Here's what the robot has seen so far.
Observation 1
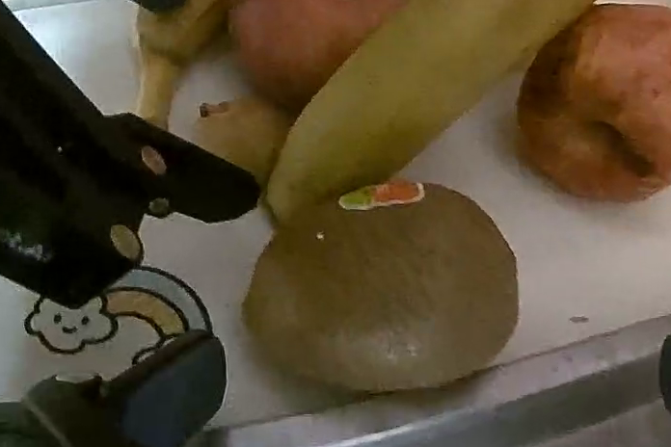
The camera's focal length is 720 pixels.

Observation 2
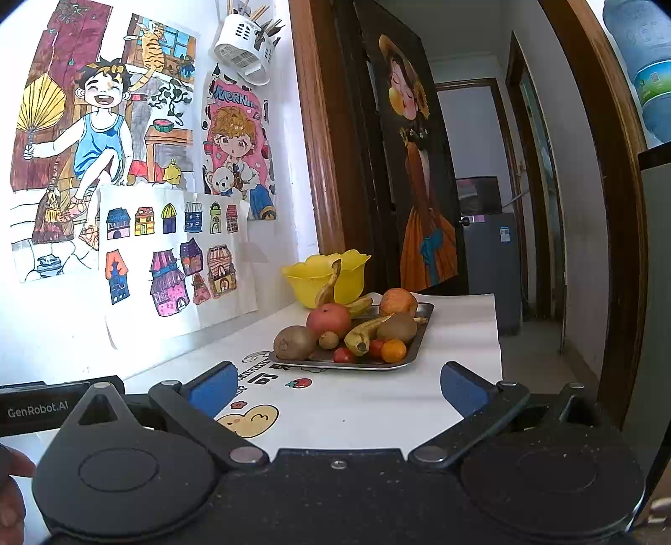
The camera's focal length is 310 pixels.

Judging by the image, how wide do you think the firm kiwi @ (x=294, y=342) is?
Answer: 5.7 cm
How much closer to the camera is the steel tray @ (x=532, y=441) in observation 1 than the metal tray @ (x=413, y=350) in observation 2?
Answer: 20.0 cm
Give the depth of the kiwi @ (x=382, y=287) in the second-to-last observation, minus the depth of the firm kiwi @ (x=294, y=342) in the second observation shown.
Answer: -24.4 cm
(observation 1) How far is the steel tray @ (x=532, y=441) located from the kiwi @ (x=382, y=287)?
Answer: 6.4 cm
